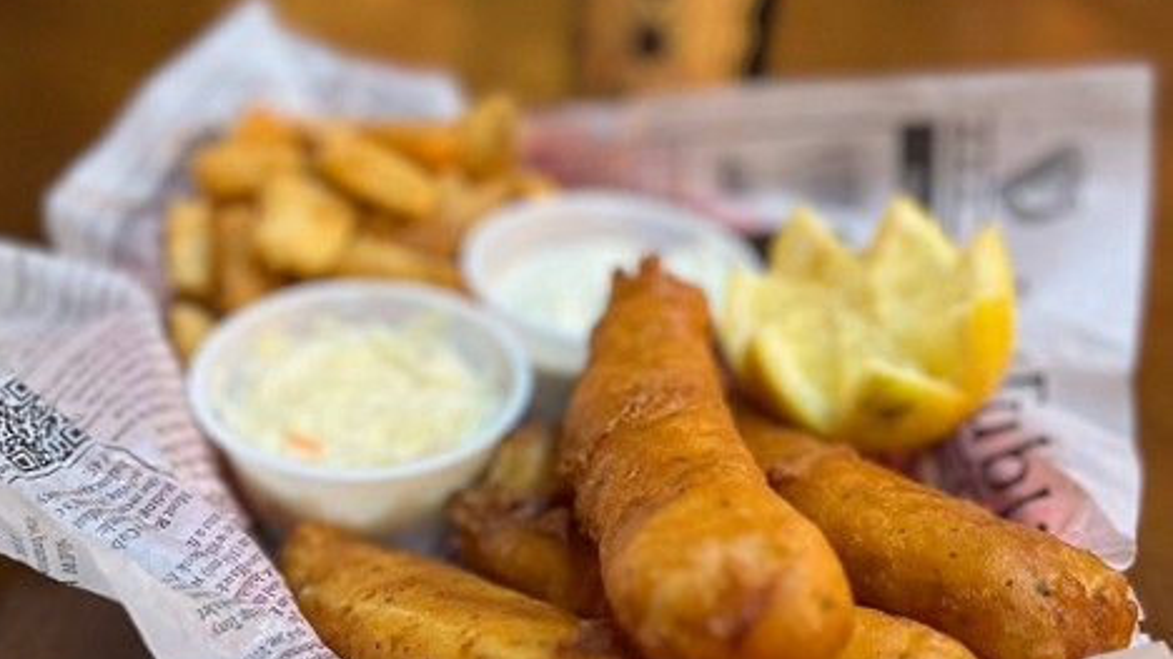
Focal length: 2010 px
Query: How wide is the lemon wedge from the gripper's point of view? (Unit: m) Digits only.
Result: 0.060
